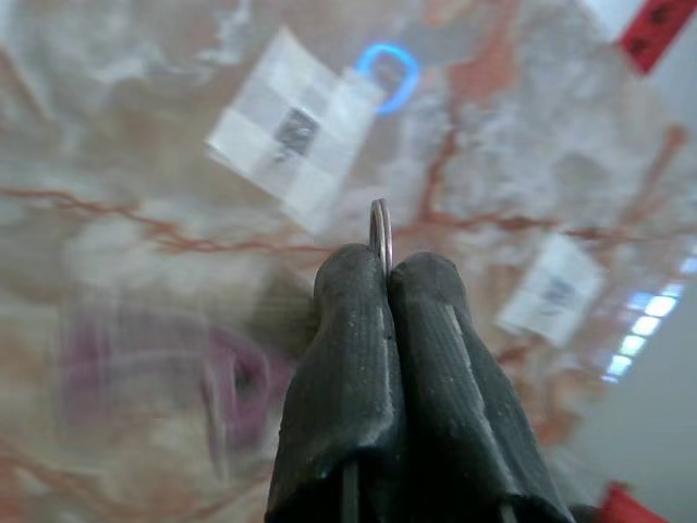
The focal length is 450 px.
Prompt: How far away does the surface at (408,37) sit from the point where this was shot, in cm? Roughly is fine. Just the number.
Response: 30

Prompt: Tell me the distance between the camera and the surface at (582,155). [cm] Roughly is fine. Just the number.
Response: 39

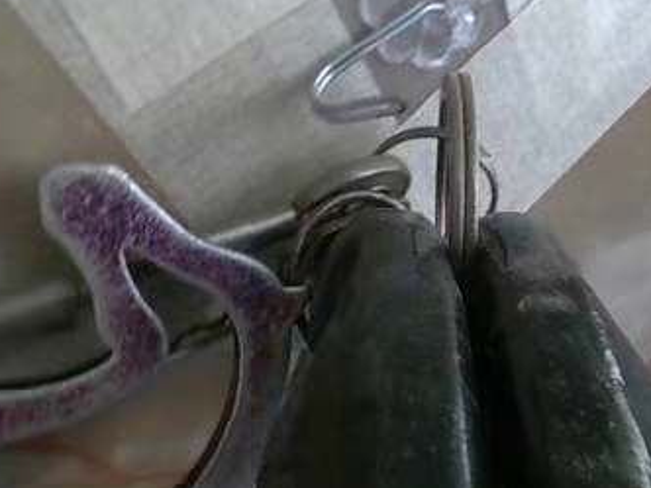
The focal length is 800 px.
Prompt: How far away does the purple bird-shaped charm at (93,408) sit from the point where this was shot, in cm? Roughly is fine. Just the number.
Response: 10

Prompt: Tell me the distance between the camera and the surface at (536,77). [cm] Roughly is fine. Just the number.
Response: 13

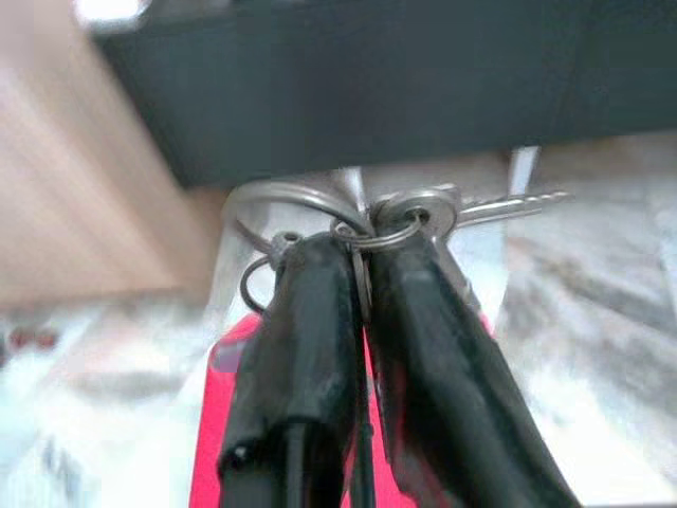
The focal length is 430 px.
Prompt: How far away does the keys at (407,218) sit from the point where this was shot, in cm? Roughly is fine. Just the number.
Response: 8

Prompt: Tell me the distance between the camera and the surface at (99,438). [cm] Roughly is fine. Just the number.
Response: 82

